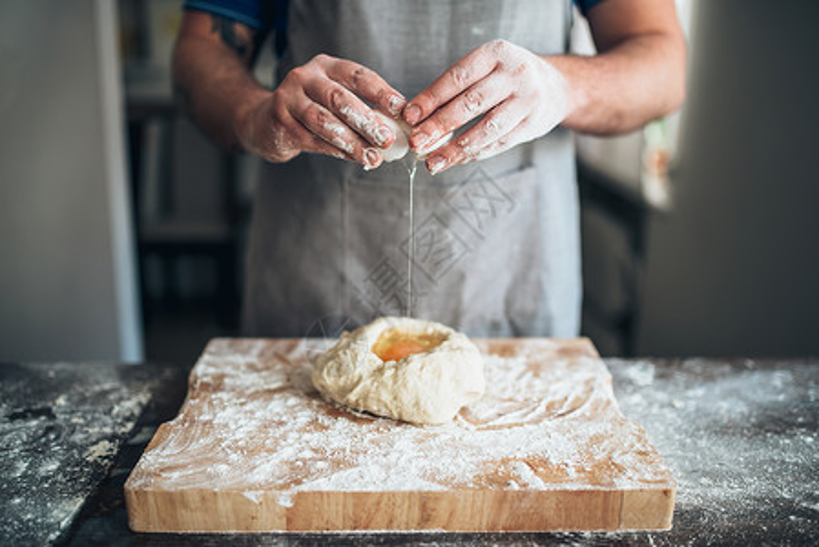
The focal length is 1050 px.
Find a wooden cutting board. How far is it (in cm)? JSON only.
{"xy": [400, 465], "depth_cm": 85.7}
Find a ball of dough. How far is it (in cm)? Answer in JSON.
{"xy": [402, 371], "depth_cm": 94.1}
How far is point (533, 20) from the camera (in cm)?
106.9
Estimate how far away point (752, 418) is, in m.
0.993
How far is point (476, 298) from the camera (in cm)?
113.2
